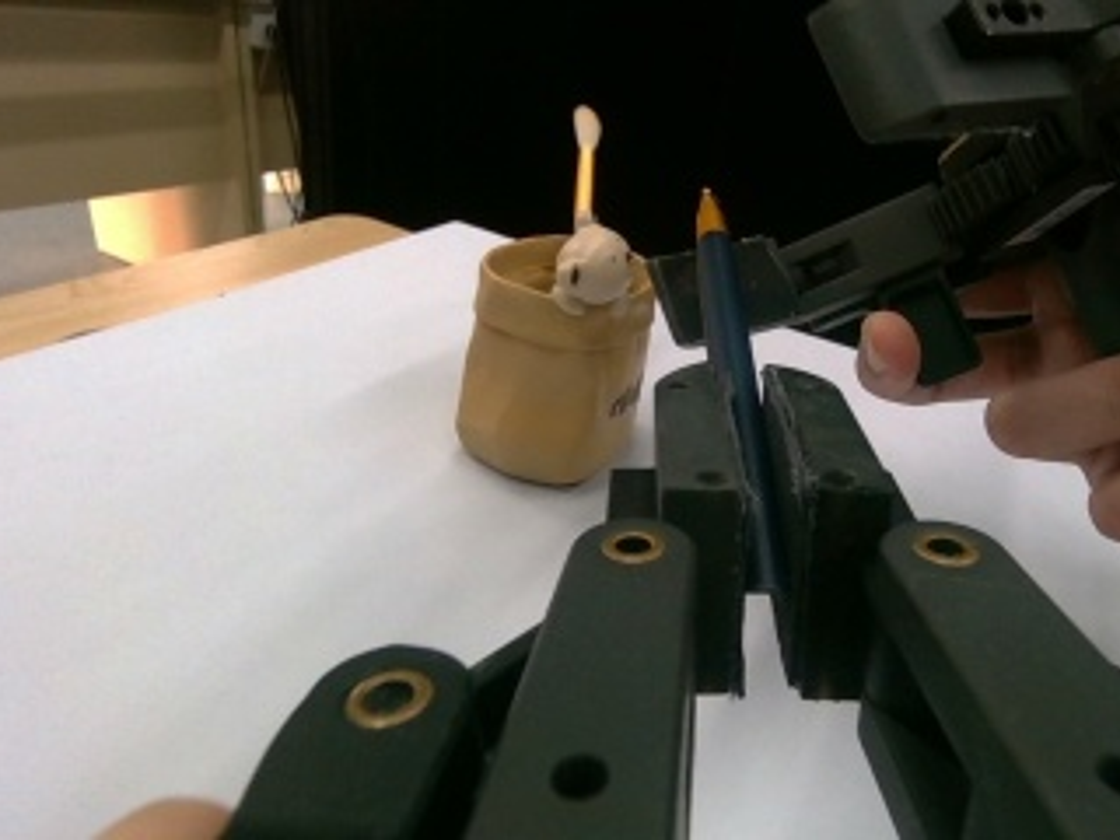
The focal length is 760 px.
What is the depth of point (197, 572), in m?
0.235
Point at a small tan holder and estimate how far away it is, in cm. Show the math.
Position in the image: (554, 365)
Opposite edges: (471, 346), (641, 373)
Apparent size = √((641 - 471)² + (373 - 346)²) = 172 px
True size ≈ 6.6 cm
Depth = focal length × true size / apparent size = 760 × 6.6 / 172 = 29.2 cm
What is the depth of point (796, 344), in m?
0.464
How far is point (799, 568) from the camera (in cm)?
8.5
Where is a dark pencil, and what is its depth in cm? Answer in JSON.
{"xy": [722, 316], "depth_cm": 13.9}
